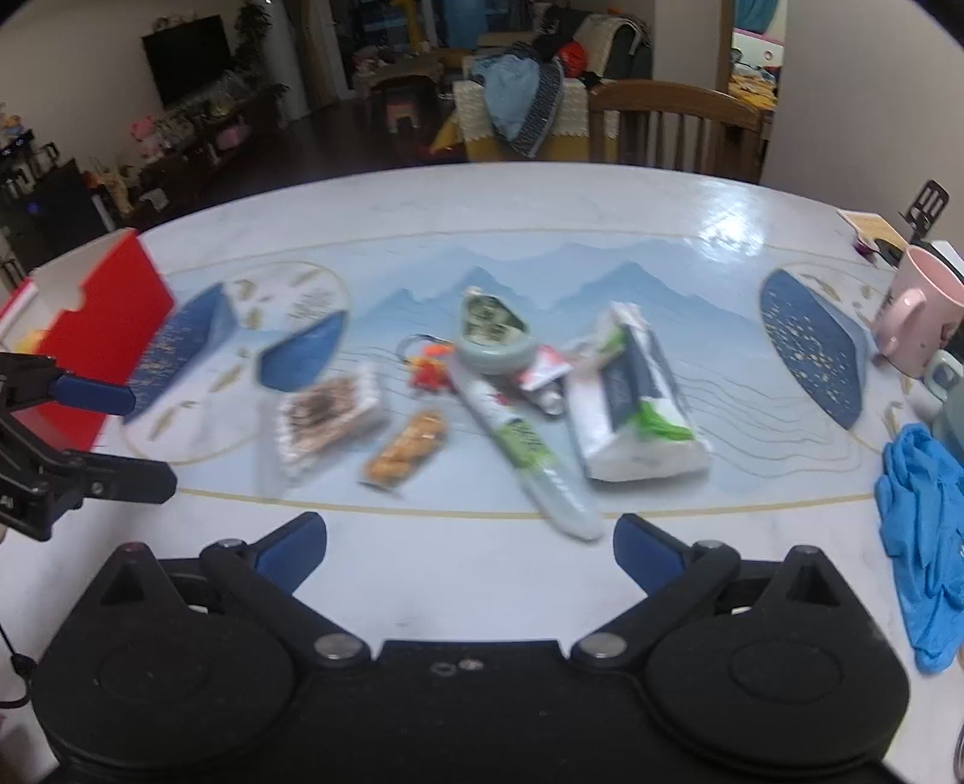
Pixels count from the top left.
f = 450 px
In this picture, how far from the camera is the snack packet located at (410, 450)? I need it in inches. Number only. 10.0
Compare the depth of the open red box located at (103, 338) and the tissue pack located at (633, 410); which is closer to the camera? tissue pack
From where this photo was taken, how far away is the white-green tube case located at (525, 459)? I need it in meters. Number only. 0.238
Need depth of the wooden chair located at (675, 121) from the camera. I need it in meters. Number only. 1.102
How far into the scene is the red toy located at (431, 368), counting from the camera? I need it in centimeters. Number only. 29.1
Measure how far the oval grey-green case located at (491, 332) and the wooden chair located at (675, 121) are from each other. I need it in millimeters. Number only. 1368
